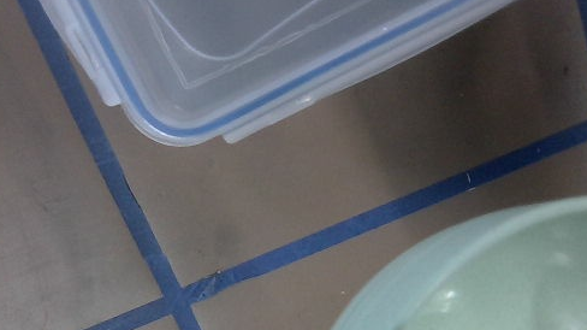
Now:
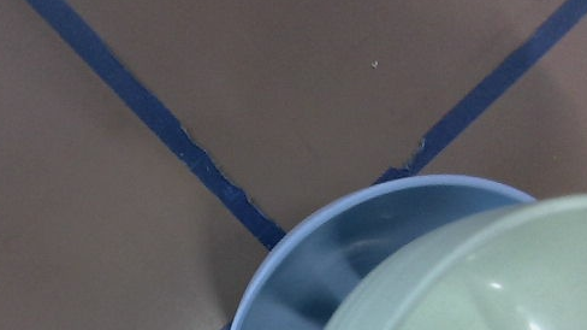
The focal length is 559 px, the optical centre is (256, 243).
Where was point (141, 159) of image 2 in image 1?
out of view
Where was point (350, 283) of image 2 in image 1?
out of view
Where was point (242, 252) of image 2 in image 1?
out of view
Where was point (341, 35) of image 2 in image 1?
out of view
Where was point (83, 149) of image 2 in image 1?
out of view
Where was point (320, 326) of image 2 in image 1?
out of view
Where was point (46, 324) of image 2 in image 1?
out of view
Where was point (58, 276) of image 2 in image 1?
out of view
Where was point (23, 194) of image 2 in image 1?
out of view
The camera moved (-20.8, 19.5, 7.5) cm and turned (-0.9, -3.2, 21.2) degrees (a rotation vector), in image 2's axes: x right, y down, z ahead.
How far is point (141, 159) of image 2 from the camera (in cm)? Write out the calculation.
In image 1: out of view, so can't triangulate
Depth ≈ 21.5 cm
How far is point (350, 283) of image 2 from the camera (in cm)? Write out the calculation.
In image 1: out of view, so can't triangulate
Depth ≈ 21.7 cm
